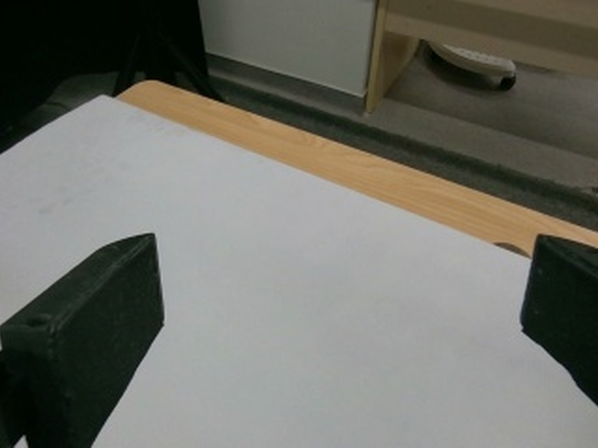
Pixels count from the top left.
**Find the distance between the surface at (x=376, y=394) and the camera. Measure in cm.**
29 cm

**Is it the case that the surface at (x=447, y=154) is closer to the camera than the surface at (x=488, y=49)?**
Nope

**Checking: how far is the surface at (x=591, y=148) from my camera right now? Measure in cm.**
142 cm

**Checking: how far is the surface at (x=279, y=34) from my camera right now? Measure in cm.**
151 cm

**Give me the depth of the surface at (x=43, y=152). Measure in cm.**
47 cm

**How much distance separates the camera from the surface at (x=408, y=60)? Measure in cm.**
180 cm

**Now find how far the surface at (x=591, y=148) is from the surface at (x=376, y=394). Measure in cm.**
156 cm

